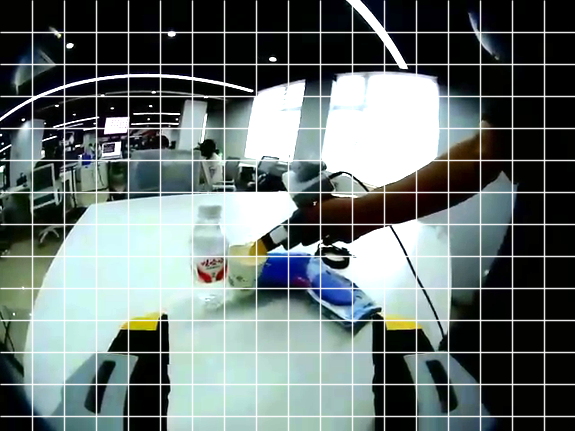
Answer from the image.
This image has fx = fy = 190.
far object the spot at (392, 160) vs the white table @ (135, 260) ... the spot at (392, 160)
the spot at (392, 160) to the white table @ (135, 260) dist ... 2515 mm
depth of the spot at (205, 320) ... 259 mm
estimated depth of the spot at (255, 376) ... 188 mm
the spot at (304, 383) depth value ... 182 mm
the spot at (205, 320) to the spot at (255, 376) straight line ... 121 mm
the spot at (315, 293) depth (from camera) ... 356 mm
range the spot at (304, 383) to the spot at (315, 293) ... 192 mm
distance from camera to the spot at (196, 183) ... 1051 mm
